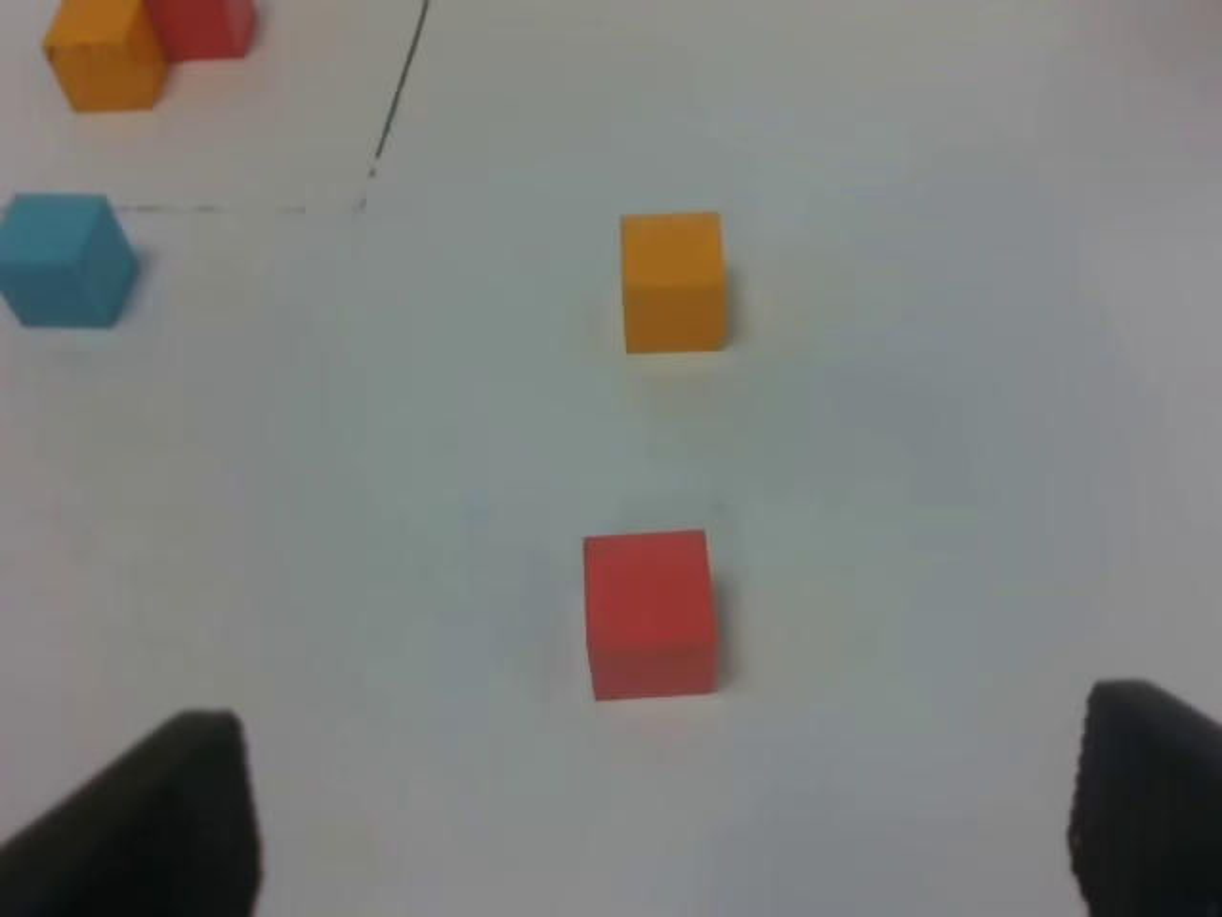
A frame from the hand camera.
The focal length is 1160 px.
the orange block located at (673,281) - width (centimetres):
3.8
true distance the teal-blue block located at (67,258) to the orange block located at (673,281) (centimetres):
22.4
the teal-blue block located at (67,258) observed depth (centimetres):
43.5
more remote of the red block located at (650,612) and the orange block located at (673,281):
orange block
